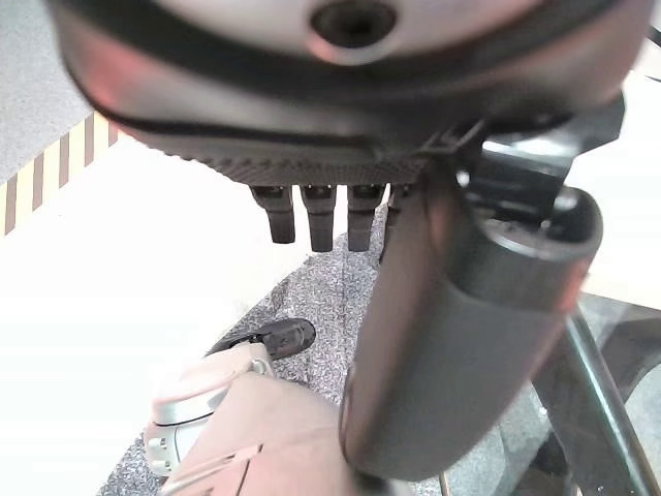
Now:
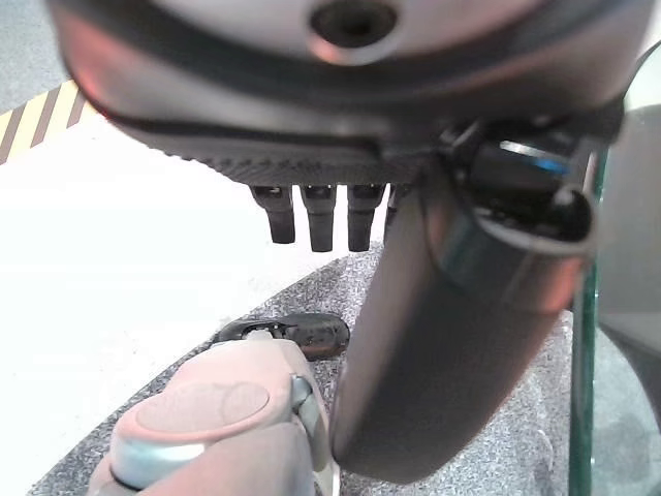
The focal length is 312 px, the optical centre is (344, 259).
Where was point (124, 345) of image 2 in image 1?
[135, 380]
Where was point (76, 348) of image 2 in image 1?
[97, 392]
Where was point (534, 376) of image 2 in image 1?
hidden
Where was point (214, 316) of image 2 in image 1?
[203, 341]
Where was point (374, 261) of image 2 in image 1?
[322, 268]
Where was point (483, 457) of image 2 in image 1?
hidden
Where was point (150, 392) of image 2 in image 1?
[165, 411]
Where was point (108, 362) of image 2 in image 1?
[126, 396]
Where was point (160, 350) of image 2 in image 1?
[166, 377]
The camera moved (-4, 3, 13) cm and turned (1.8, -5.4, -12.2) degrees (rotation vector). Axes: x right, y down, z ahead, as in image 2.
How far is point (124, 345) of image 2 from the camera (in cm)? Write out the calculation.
Match in image 1: (135, 380)
Lens distortion: small
With the camera's turn undone = (135, 380) rotated by (-1.8, 5.4, 12.2) degrees = (153, 342)
Disparity in x = 153 - 124 = 29 px
Pixels from centre = 153 - 344 = -191 px
Depth = (focal length * move right - pixels from centre * move ahead) / disparity = (312 * (-4) - (-191) * 13) / 29 = (-1248 - (-2483)) / 29 = 1235 / 29 = 42.6 cm
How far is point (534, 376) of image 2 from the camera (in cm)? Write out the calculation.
Match in image 1: hidden, so can't triangulate
Estimated depth ~ 52.4 cm
